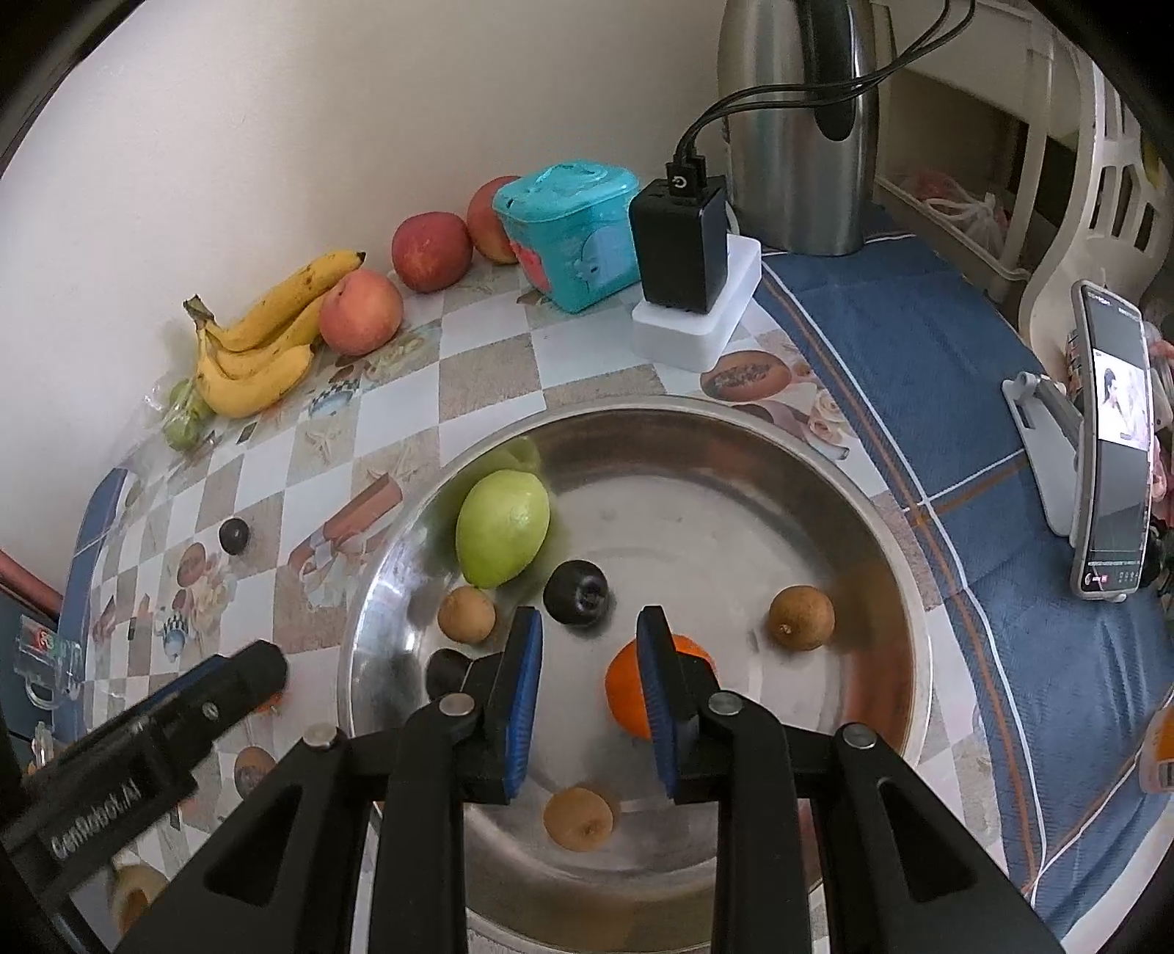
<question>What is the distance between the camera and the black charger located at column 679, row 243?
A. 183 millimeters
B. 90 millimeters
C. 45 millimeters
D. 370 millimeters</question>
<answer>A</answer>
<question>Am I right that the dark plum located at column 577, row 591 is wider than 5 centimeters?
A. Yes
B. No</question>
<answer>B</answer>
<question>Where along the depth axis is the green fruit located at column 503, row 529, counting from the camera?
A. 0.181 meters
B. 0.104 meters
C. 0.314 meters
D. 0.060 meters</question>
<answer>A</answer>
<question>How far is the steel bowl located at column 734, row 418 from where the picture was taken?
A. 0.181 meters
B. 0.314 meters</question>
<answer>A</answer>
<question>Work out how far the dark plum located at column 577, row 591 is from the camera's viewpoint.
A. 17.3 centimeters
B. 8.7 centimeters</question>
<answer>A</answer>
